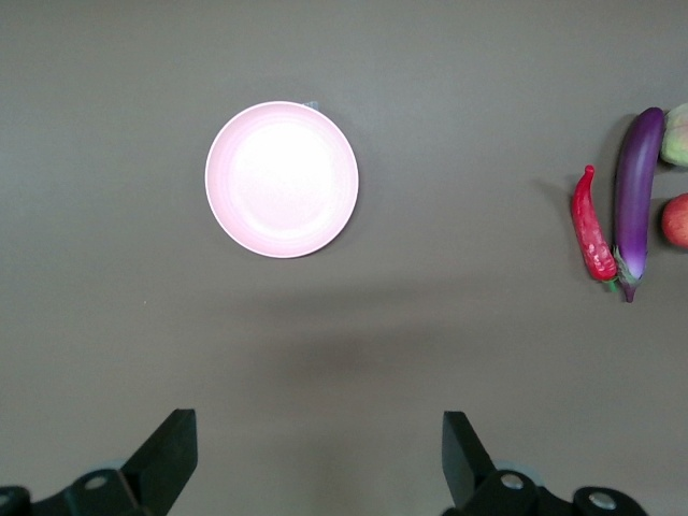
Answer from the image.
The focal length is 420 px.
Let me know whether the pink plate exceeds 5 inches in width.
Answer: yep
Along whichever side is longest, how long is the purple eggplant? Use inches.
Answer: 9
